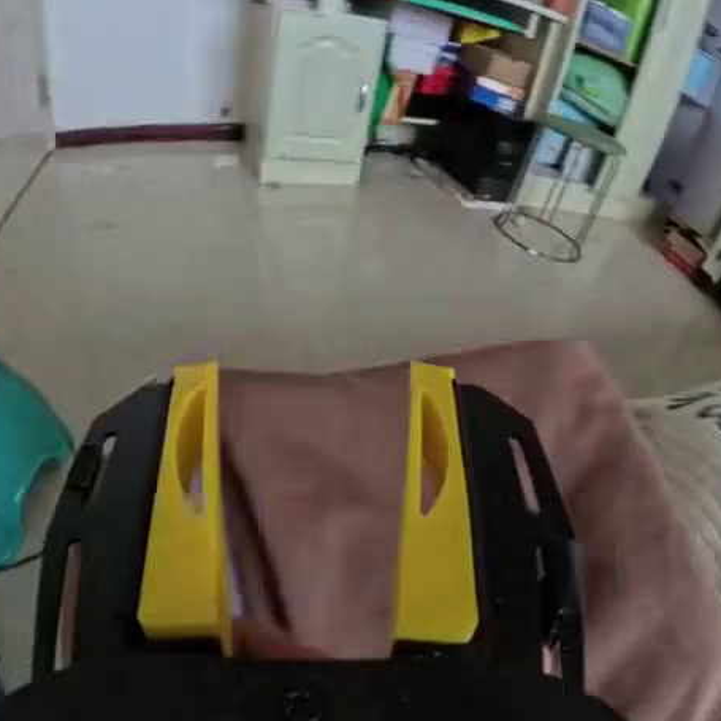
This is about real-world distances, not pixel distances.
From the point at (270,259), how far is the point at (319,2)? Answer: 114 cm
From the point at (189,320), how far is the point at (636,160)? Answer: 288 cm
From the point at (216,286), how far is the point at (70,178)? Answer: 108 cm
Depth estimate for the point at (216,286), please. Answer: 127 cm
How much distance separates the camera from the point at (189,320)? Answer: 114 cm
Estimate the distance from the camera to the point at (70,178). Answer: 161 cm
